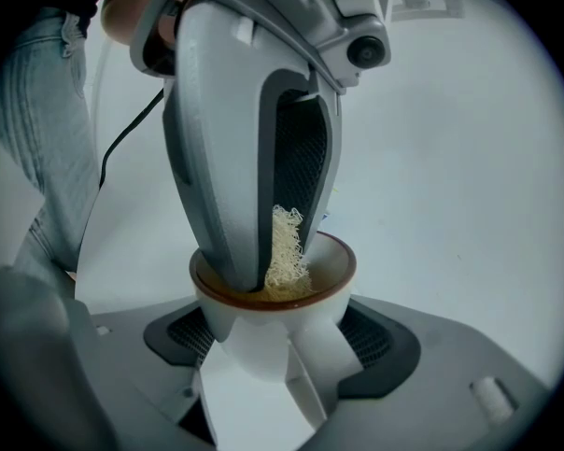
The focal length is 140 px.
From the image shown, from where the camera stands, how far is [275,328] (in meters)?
0.03

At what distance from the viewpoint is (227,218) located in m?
0.05

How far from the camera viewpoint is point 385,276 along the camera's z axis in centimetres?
36.6

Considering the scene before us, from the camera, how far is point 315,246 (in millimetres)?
81

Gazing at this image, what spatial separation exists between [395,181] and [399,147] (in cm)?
10.8

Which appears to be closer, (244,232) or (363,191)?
(244,232)

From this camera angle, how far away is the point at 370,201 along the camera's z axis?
40.6cm

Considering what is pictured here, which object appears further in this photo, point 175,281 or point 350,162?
point 350,162

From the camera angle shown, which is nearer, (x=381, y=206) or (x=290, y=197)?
(x=290, y=197)

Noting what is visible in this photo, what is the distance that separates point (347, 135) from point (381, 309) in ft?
1.89

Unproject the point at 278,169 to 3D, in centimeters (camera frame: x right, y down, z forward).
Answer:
(-0.2, -4.4, 10.6)

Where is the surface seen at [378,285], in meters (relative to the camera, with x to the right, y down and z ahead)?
(0.306, 0.187, 0.378)

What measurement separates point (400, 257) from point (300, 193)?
1.388 feet

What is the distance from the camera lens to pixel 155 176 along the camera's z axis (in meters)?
0.32

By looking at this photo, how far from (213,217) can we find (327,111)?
0.313 ft

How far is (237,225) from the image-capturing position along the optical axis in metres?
0.05

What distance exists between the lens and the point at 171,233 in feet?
0.97
